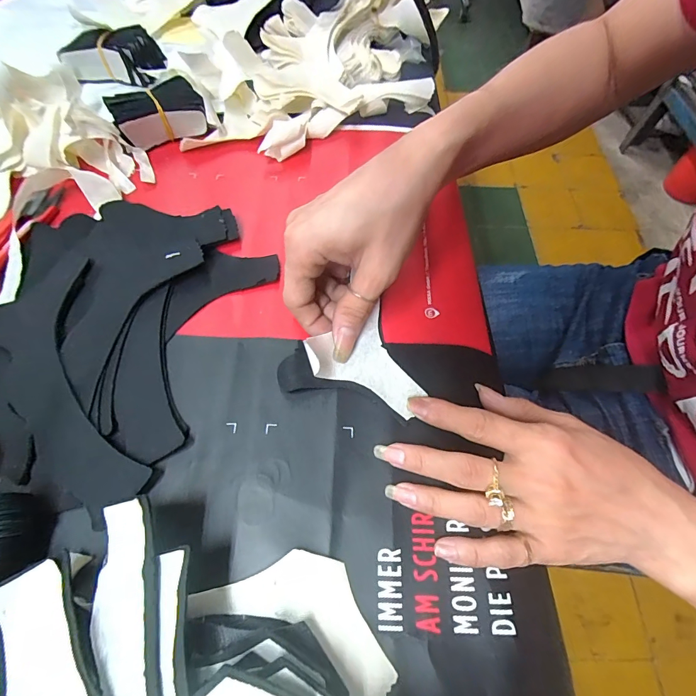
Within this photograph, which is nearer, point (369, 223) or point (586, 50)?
point (369, 223)

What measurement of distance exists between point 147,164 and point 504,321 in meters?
0.39

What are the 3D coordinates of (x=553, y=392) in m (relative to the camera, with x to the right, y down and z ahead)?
(0.206, 0.045, 0.383)

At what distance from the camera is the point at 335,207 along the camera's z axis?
8.21 inches

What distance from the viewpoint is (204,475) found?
8.65 inches

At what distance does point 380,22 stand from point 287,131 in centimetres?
20.6

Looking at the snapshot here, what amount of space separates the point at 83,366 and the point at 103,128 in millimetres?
206

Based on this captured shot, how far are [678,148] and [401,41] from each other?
5.338 ft

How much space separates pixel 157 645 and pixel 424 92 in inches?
17.19

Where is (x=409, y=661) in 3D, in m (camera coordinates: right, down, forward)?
(0.030, 0.151, 0.184)

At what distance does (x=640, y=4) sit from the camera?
0.834 feet

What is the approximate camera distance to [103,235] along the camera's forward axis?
283mm

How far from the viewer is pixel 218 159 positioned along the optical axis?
0.34 meters

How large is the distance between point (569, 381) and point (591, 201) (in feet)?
4.31

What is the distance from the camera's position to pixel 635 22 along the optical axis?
255 mm

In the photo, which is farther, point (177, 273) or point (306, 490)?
point (177, 273)

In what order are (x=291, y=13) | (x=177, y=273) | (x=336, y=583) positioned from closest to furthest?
(x=336, y=583) < (x=177, y=273) < (x=291, y=13)

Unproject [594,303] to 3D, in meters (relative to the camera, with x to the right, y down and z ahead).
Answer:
(0.263, -0.047, 0.407)

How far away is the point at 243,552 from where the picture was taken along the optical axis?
200 millimetres

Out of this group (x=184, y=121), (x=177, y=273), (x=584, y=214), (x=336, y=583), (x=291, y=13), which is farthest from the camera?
(x=584, y=214)

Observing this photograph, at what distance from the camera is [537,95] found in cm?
25.2

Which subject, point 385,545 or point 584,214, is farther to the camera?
point 584,214

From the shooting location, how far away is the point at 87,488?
20.3 centimetres
